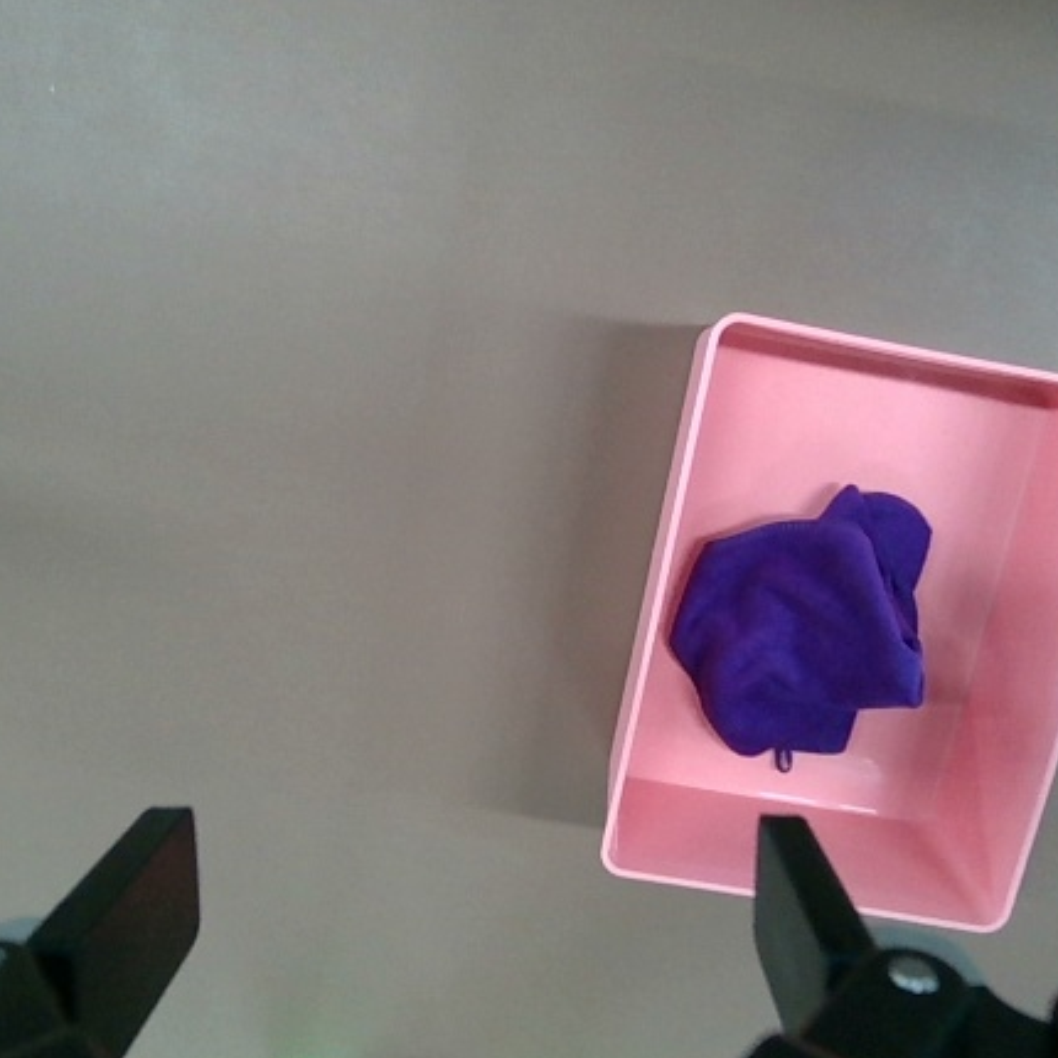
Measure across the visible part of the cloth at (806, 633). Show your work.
Physical size ≈ 14.7 cm
Edge pixels: (691, 680), (913, 591)
Apparent size = √((913 − 691)² + (680 − 591)²) = 239 px
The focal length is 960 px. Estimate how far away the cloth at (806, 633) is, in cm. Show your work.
Distance from the camera = focal length × physical size ÷ apparent size = 960 × 14.7 ÷ 239 = 59.0 cm
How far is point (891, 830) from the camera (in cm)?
62.6
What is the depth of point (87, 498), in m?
0.60
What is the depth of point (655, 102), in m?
0.55
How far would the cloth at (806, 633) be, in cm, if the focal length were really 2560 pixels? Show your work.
Distance from the camera = focal length × physical size ÷ apparent size = 2560 × 14.7 ÷ 239 = 157.5 cm
